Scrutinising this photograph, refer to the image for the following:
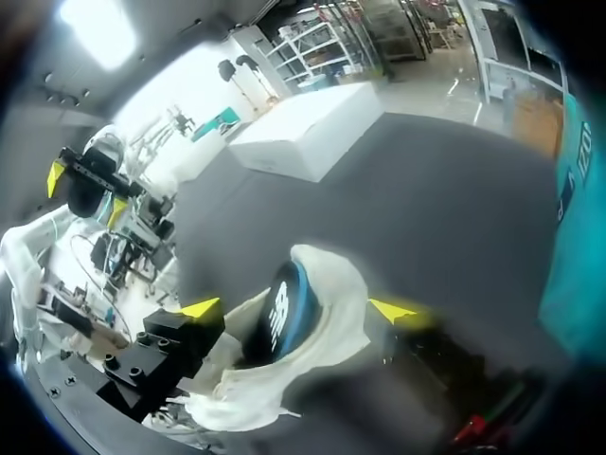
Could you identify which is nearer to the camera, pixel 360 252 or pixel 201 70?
pixel 360 252

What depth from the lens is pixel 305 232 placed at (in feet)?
1.043

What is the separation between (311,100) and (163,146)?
150.03 inches

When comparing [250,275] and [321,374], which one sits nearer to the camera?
[321,374]

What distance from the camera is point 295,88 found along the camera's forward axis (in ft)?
13.356

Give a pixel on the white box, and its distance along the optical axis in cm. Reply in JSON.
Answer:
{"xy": [312, 128], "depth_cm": 32.7}

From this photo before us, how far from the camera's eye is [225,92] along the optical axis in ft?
11.386

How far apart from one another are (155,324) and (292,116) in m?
0.482

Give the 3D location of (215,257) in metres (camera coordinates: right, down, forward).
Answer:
(-0.179, 0.063, 0.412)

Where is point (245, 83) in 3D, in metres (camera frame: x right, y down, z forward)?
(-1.167, -3.310, 3.600)

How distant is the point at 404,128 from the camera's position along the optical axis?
0.346 meters

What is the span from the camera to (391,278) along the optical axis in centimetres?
20.5

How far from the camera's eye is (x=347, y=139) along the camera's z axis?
15.18 inches

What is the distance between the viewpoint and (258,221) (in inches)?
15.97

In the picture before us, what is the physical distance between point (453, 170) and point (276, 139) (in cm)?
32.1

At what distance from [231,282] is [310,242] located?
162 millimetres

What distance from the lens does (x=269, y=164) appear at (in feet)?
1.560

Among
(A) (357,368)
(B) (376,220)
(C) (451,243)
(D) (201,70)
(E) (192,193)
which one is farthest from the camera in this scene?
(D) (201,70)
